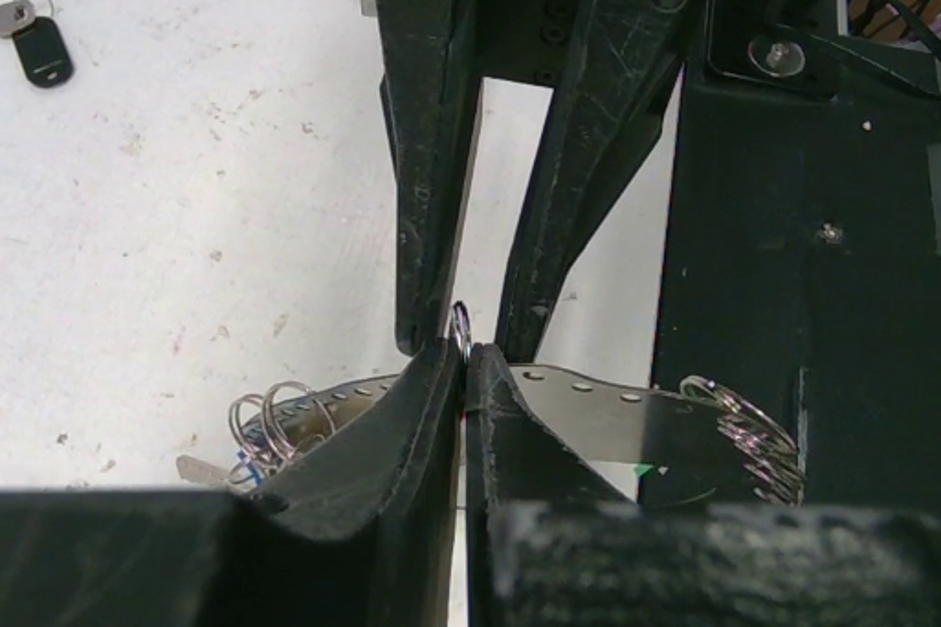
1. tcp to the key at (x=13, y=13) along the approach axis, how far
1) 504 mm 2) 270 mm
2) 270 mm
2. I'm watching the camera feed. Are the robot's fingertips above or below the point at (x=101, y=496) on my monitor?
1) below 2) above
2) above
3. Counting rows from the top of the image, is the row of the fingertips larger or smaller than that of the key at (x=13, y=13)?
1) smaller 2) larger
2) larger
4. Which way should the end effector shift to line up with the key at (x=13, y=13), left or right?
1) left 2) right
1) left
